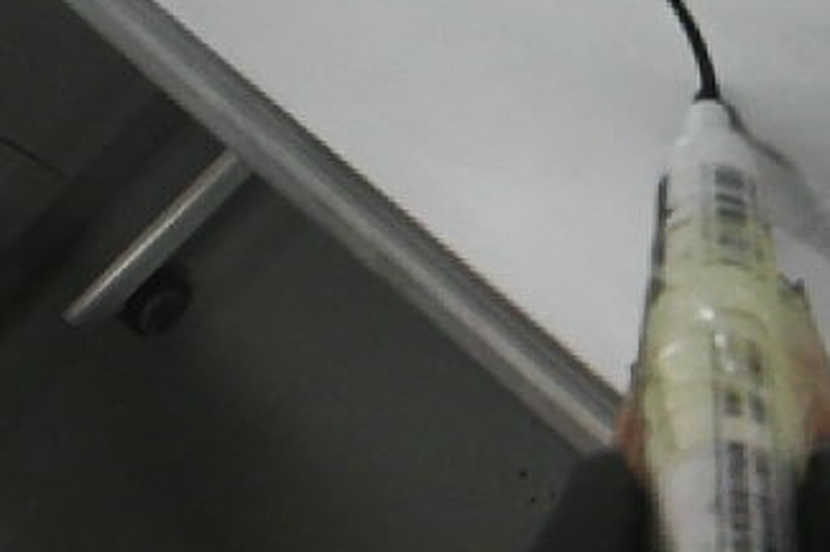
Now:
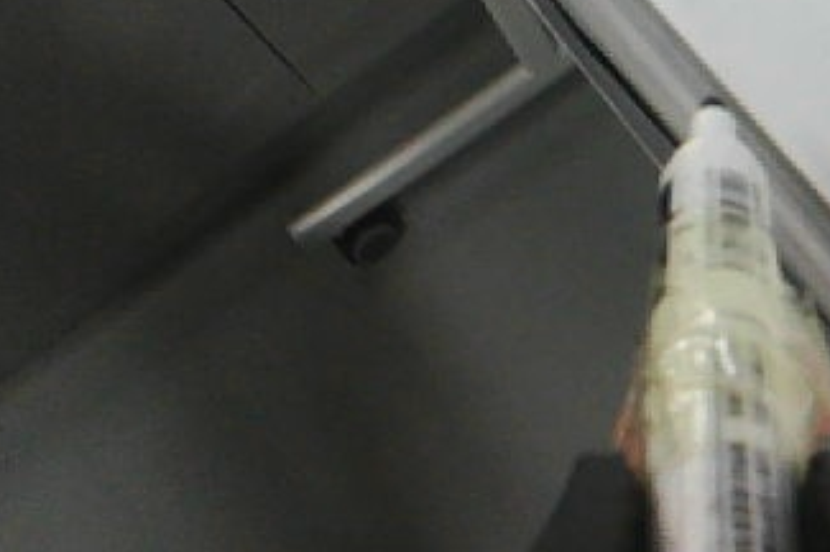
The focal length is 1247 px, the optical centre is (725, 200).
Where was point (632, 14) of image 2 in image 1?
[148, 16]
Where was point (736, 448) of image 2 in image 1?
moved
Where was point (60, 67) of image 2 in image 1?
out of view
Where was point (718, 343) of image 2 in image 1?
moved
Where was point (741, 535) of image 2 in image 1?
moved
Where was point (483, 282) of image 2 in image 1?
[285, 324]
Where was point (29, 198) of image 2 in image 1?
out of view
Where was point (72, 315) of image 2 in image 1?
out of view
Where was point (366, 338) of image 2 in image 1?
[174, 408]
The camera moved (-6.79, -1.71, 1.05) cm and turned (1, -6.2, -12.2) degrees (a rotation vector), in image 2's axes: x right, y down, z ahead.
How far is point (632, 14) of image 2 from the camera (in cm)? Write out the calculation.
In image 1: (148, 16)
Lens distortion: small
Without the rotation = (148, 16) rotated by (-1, 6.2, 12.2) degrees = (352, -54)
Parallax in x = 352 - 632 = -280 px
Pixels from centre = 352 - 725 = -373 px
Depth = (focal length * move right - pixels from centre * move ahead) / parallax = (1247 * (-6.79) - (-373) * 1.05) / (-280) = (-8467.13 - (-391.65)) / (-280) = -8075.48 / (-280) = 28.8 cm
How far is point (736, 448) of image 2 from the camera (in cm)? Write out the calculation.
In image 1: it moved, so can't triangulate
Estimated depth ≈ 11.2 cm
